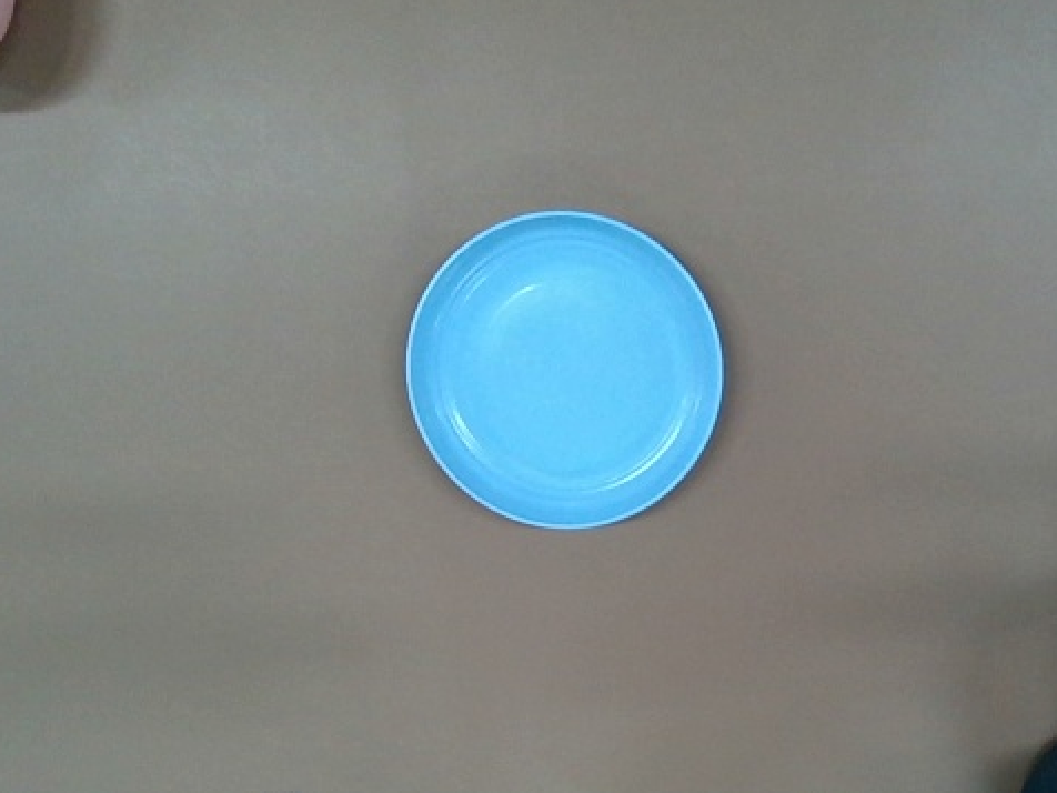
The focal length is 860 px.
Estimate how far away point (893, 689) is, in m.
0.615
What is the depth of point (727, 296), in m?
0.546
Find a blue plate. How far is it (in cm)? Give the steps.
Position in the image: (562, 340)
Edges: (407, 369), (722, 369)
Apparent span = 722 - 407 = 315 px
Physical span ≈ 19.9 cm
Distance = focal length × physical span / apparent span = 860 × 19.9 / 315 = 54.3 cm
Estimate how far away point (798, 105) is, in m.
0.515
